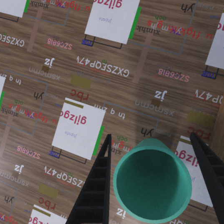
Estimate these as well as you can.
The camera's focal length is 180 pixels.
Prompt: Which lies at a shorter distance from the camera: pixel (54,183) or the cup located at (152,183)?
1. pixel (54,183) 2. the cup located at (152,183)
Response: 2

Prompt: Which lies at a shorter distance from the camera: pixel (28,212) or pixel (170,132)?
1. pixel (170,132) 2. pixel (28,212)
Response: 1

Prompt: Which lies at a shorter distance from the camera: pixel (32,32) or pixel (217,98)?
1. pixel (217,98) 2. pixel (32,32)
Response: 1

